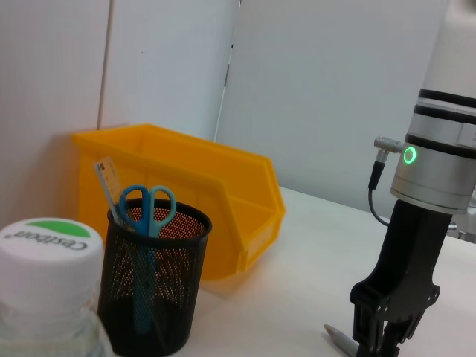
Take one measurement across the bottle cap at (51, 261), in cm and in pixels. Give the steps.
Physical size: about 3.2 cm
Edges: (51, 218), (51, 312)
Apparent size = 312 - 218 = 94 px
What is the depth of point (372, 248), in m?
0.669
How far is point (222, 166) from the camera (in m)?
0.580
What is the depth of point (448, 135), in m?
0.304
